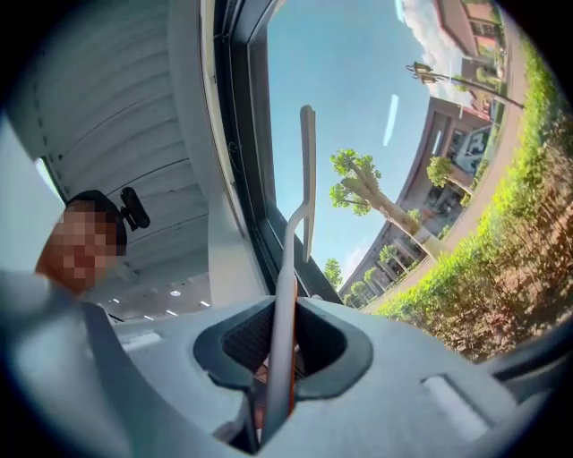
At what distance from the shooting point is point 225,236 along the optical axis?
2.284 ft

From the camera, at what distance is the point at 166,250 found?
5.013 ft

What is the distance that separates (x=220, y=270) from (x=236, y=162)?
0.45 metres

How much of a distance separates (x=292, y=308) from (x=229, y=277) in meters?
0.53

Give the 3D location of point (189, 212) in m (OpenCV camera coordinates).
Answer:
(-1.162, -0.233, 1.392)

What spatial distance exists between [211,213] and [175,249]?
1.33 m

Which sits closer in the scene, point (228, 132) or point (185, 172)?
point (228, 132)

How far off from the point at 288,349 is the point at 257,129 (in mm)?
611

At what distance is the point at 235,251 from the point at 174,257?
1.76 m

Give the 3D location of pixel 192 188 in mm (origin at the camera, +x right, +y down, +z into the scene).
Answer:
(-1020, -473, 1251)

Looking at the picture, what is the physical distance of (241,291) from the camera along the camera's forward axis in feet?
1.62

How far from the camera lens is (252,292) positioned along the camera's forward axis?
0.49 metres

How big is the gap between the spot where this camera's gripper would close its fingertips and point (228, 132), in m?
0.49

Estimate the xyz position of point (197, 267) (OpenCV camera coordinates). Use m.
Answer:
(-1.453, 0.578, 1.914)

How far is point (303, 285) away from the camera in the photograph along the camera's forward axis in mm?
455

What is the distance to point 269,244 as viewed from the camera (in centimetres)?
57.2

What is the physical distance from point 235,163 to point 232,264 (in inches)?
16.61

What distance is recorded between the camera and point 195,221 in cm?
150.1

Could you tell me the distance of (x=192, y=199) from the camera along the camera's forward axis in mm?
1315

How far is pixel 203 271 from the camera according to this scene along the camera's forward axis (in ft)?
6.35

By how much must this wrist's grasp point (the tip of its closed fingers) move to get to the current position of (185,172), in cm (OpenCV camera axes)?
(-102.3, -66.0, 100.9)
